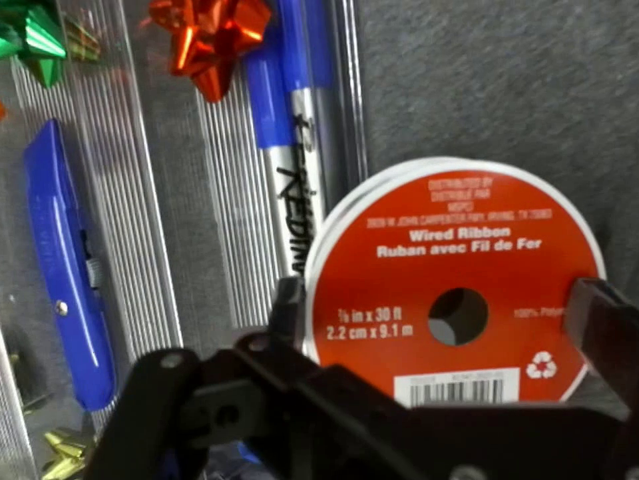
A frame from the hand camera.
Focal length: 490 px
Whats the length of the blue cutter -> 133 mm.
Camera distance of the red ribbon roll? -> 154 mm.
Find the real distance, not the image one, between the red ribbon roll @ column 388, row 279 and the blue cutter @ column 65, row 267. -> 157 mm.
